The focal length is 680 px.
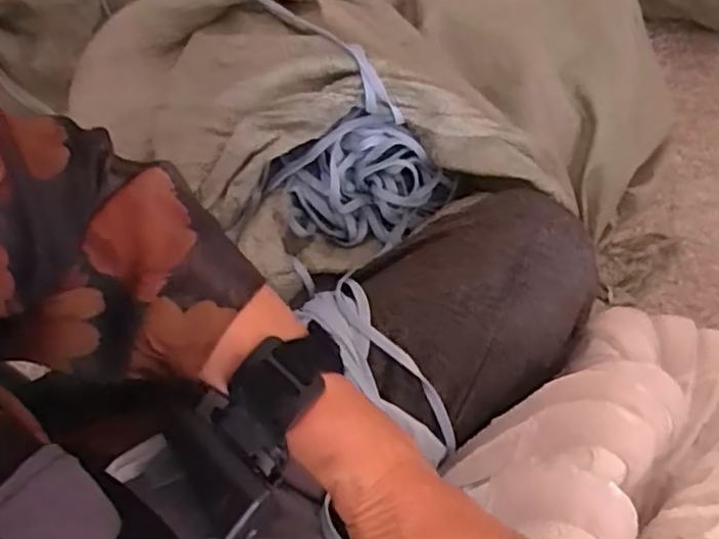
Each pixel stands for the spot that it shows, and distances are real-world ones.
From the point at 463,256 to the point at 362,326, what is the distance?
0.298 feet

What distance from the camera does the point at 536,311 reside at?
0.507 meters

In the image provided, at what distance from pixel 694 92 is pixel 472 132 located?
2.211 ft

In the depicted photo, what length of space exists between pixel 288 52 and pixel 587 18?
417 mm

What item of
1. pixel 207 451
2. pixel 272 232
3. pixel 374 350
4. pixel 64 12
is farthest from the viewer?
pixel 64 12

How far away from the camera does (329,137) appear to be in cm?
54.7

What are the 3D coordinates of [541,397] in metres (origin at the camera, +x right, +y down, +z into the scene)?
(0.137, 0.096, 0.503)

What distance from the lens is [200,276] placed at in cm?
30.6

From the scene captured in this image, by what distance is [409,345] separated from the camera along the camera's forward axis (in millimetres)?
479

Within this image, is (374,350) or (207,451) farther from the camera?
(374,350)

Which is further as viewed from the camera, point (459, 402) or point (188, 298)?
point (459, 402)

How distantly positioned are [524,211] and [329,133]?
0.165 m

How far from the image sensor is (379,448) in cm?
28.3

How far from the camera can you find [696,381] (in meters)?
0.559

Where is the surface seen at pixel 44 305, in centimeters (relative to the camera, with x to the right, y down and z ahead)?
(-14.3, 1.7, 31.1)

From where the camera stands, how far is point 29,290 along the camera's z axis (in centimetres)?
29.7

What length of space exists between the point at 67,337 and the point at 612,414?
33.6 centimetres

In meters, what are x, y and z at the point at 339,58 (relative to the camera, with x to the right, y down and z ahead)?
(-0.015, -0.160, 0.525)

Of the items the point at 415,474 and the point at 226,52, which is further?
the point at 226,52

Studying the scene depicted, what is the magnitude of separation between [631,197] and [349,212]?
388 millimetres

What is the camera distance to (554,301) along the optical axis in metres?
0.512

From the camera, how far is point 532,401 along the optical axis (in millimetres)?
504

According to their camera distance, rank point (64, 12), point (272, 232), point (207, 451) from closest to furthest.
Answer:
point (207, 451)
point (272, 232)
point (64, 12)
